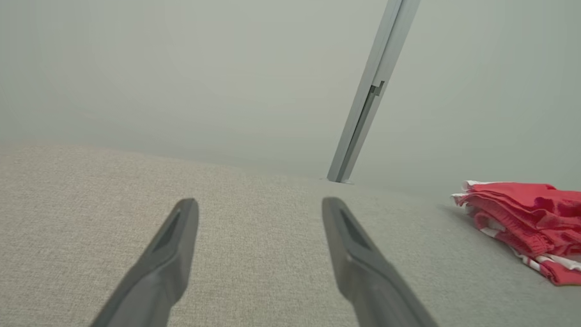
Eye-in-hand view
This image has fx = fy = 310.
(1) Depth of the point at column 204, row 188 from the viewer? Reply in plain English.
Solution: The depth is 37.9 cm.
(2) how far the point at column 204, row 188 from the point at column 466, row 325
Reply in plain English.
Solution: I get 29.5 cm.
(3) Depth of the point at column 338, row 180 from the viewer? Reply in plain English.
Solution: I'd say 84.7 cm.
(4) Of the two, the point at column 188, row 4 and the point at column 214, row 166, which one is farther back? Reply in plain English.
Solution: The farther one is the point at column 188, row 4.
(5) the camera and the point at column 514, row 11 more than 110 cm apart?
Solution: No.
